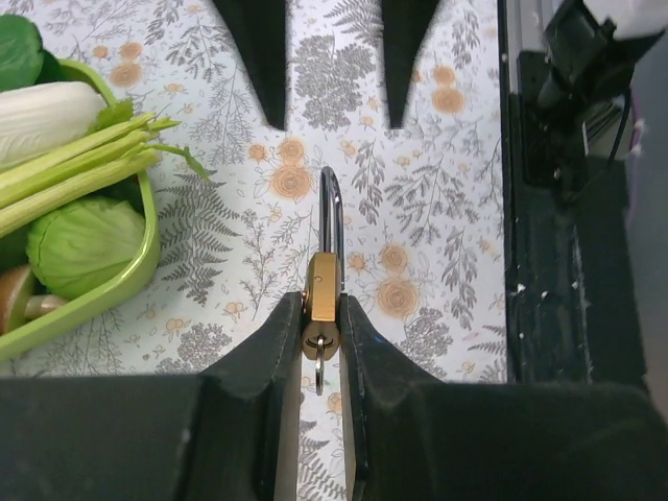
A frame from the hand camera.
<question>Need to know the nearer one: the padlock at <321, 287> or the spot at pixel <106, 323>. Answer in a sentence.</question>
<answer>Between the padlock at <321, 287> and the spot at pixel <106, 323>, the lens is nearest to the padlock at <321, 287>.</answer>
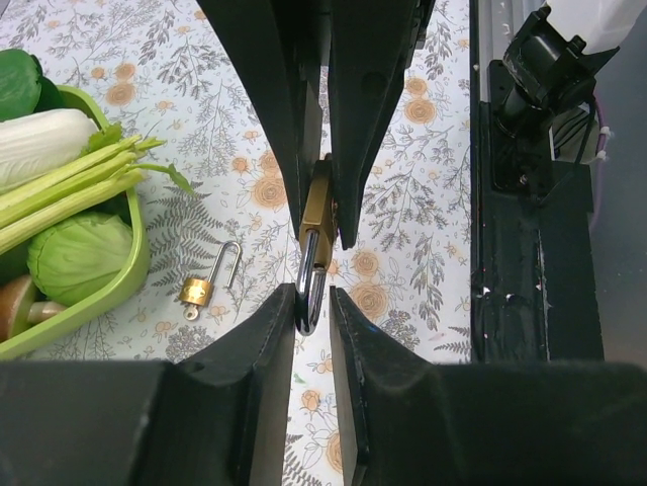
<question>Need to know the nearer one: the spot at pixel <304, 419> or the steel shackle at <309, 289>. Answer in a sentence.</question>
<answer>Between the spot at pixel <304, 419> and the steel shackle at <309, 289>, the lens is nearest to the steel shackle at <309, 289>.</answer>
